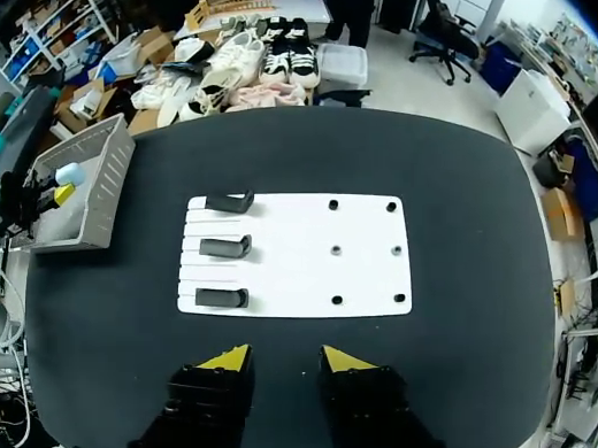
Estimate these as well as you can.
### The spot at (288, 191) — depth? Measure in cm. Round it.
Its depth is about 33 centimetres.

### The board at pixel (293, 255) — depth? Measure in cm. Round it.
Its depth is about 29 centimetres.

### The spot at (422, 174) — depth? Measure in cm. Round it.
Its depth is about 35 centimetres.

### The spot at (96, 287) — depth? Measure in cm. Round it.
Its depth is about 28 centimetres.

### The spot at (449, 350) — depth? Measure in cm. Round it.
Its depth is about 25 centimetres.

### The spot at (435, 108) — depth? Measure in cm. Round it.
Its depth is about 148 centimetres.

